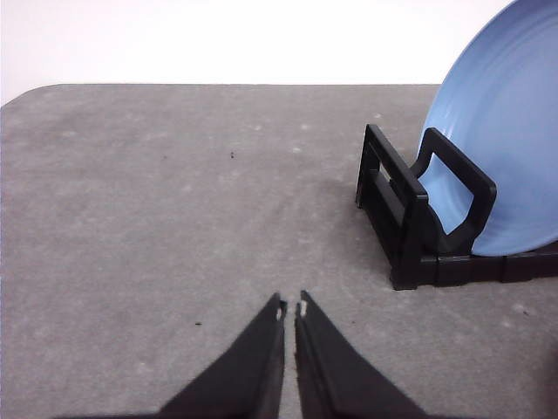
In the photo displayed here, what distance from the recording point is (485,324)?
0.857 ft

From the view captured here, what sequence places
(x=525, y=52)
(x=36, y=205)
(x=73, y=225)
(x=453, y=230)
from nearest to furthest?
(x=453, y=230) < (x=525, y=52) < (x=73, y=225) < (x=36, y=205)

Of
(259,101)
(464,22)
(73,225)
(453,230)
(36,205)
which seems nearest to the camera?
(453,230)

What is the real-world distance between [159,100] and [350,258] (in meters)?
0.444

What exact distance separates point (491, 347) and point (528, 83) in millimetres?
205

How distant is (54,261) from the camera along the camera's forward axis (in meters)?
0.306

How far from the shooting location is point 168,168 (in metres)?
0.435

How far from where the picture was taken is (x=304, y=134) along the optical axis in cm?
51.6

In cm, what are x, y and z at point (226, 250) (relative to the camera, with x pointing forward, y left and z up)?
(31.9, 5.2, -3.4)

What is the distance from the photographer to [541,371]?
0.761ft

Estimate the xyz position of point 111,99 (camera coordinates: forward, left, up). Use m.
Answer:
(0.614, 0.276, 0.168)

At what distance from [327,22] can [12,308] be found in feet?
1.933

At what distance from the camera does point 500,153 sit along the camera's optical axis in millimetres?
320

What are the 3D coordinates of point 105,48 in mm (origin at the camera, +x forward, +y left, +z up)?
(659, 306, 265)

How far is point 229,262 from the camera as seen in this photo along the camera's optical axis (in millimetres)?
308

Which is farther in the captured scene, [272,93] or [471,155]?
[272,93]

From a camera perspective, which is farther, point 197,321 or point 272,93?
point 272,93

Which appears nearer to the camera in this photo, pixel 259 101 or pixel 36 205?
pixel 36 205

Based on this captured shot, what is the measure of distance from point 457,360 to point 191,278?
18.5cm

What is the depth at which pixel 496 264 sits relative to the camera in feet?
0.934

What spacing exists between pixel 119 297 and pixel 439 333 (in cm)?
21.6

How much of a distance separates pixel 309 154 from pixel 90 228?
0.248 m

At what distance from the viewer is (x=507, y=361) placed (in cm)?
23.8
